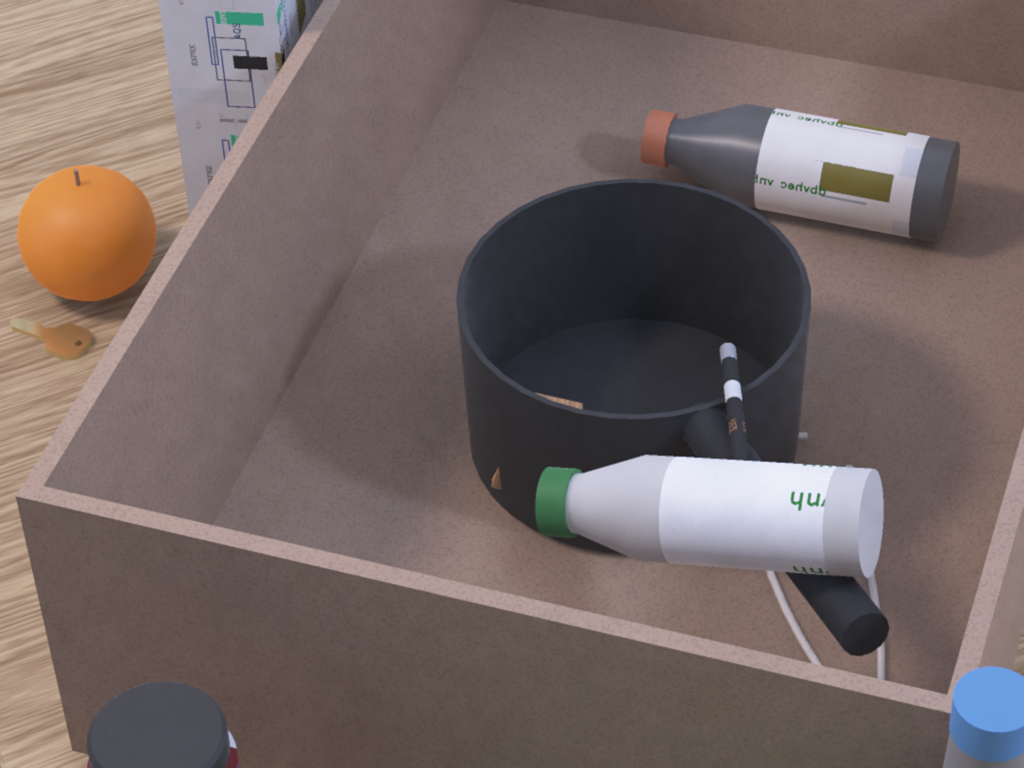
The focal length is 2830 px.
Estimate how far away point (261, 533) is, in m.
1.385
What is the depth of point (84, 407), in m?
1.214
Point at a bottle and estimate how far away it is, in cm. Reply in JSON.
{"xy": [812, 166], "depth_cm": 150.0}
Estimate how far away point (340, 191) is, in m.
1.475
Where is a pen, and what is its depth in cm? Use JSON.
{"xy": [734, 402], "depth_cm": 128.7}
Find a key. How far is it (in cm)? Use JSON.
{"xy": [57, 338], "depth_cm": 148.8}
